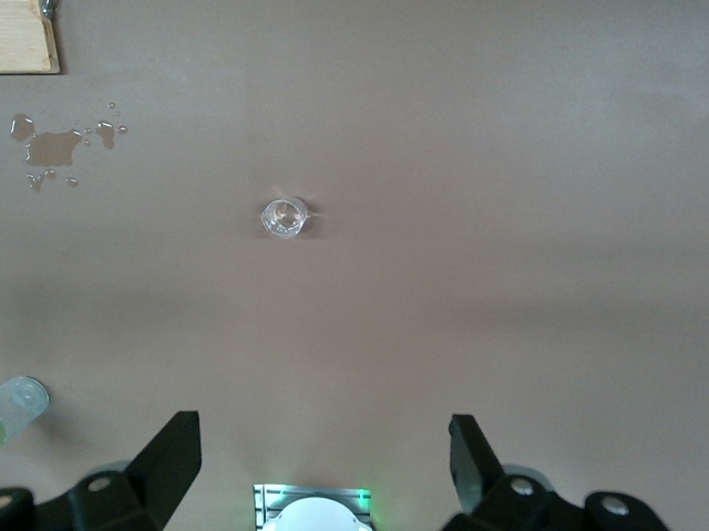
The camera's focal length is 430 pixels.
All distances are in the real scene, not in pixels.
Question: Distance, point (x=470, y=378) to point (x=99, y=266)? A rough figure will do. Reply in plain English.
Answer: About 0.57 m, straight-line.

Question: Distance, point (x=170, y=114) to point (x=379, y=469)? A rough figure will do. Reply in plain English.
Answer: About 0.62 m, straight-line.

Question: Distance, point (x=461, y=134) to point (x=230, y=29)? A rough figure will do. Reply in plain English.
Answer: About 0.31 m, straight-line.

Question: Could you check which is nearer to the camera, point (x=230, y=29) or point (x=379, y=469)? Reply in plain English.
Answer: Going with point (x=230, y=29).

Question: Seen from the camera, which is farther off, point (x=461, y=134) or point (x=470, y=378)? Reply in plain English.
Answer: Point (x=470, y=378) is more distant.

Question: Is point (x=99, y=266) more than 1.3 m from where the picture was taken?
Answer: No.

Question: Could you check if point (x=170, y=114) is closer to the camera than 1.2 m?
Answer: Yes.

